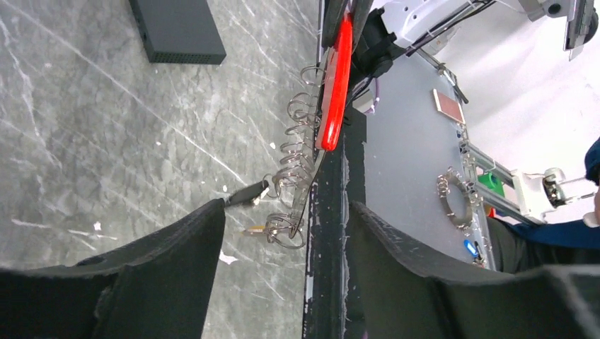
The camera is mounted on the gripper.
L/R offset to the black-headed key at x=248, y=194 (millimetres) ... left by 62
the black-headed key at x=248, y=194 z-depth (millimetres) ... 404
